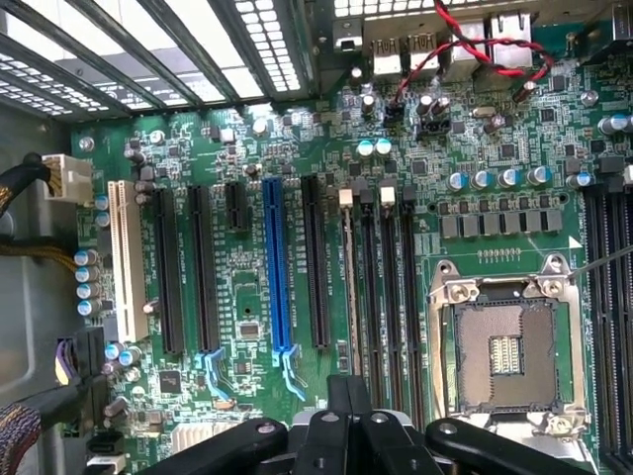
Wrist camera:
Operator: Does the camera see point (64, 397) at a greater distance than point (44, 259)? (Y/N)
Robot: N
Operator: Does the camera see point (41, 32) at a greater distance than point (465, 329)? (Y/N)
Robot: N
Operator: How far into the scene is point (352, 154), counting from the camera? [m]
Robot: Roughly 0.209 m
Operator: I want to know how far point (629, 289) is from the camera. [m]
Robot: Roughly 0.195 m
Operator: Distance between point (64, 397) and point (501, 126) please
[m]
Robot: Roughly 0.236 m
